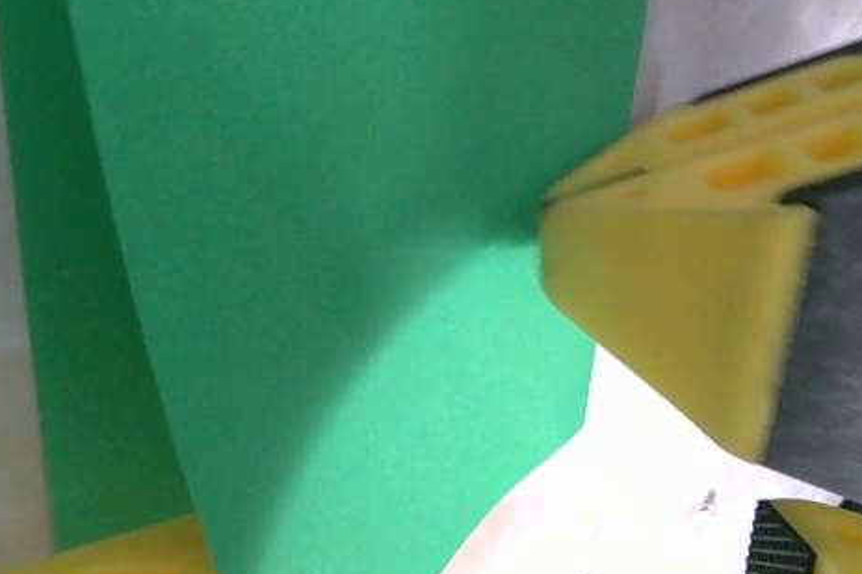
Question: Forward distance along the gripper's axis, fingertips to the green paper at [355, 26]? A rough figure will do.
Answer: 24mm

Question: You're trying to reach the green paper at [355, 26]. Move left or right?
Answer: left

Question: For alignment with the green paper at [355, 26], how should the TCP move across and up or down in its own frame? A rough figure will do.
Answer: left 23mm and up 59mm

